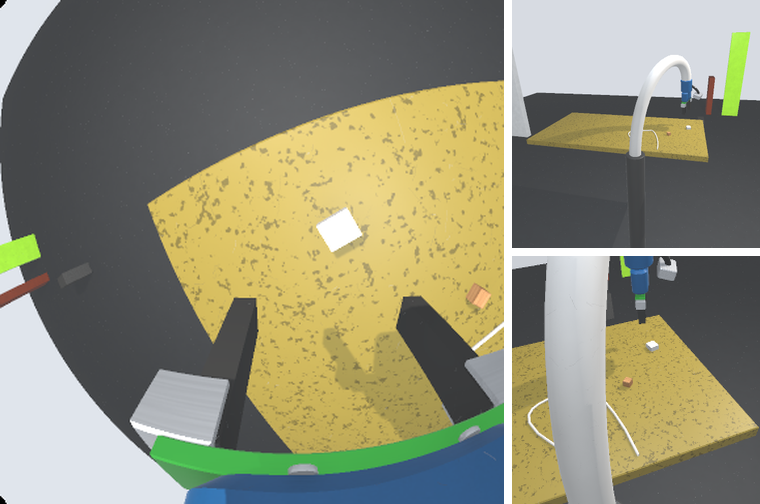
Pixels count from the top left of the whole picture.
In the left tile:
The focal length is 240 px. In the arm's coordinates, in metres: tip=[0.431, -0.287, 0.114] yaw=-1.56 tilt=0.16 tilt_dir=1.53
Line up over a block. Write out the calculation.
Block: at (339, 228)
Going straight down, the gripper lands at: (330, 251)
Gap right in the image ≈ 0.006 m
Gap up in the image ≈ 0.022 m
Image right, in the arm's axes = (cos(yaw), sin(yaw)) = (cos(-1.56), sin(-1.56)) = (0.011, -1.000)
Image up, in the arm's axes = (-sin(yaw), cos(yaw)) = (1.000, 0.011)
Move = gap right × image right + gap up × image up = 0.006 × (0.011, -1.000) + 0.022 × (1.000, 0.011) = (0.022, -0.006) m
New position = tip + move = (0.431, -0.287) + (0.022, -0.006) = (0.453, -0.293) m
Distance to move = √(0.022² + (-0.006)²) = 0.023 m
Lined up before moving (within 0.02 m)? 0.023 ≥ 0.02, so no
